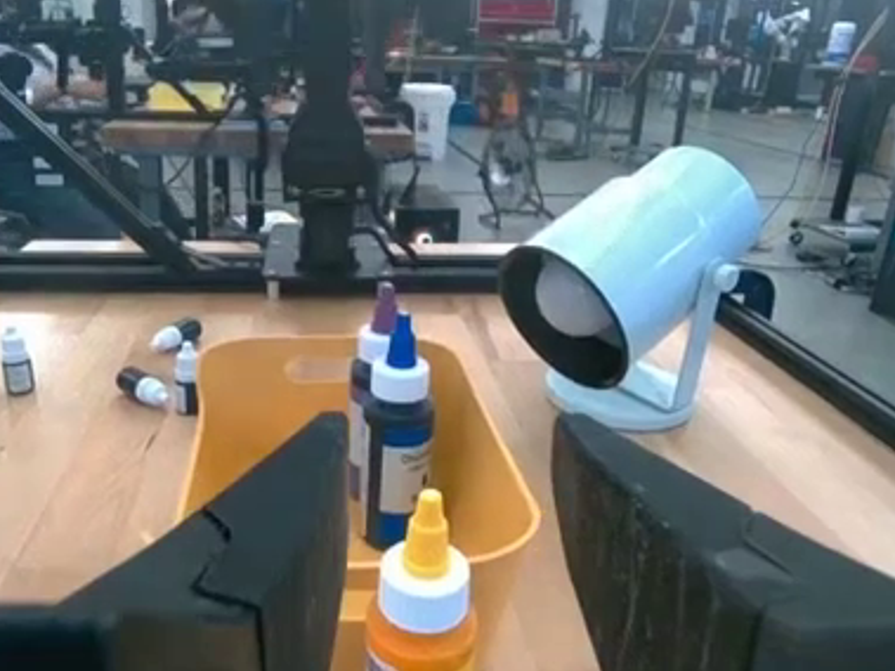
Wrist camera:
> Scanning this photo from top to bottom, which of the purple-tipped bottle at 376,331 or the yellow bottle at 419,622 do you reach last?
The yellow bottle.
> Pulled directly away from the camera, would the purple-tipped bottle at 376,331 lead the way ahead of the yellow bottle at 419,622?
Yes.
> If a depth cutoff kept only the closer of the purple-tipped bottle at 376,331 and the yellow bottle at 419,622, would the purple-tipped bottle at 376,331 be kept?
No.
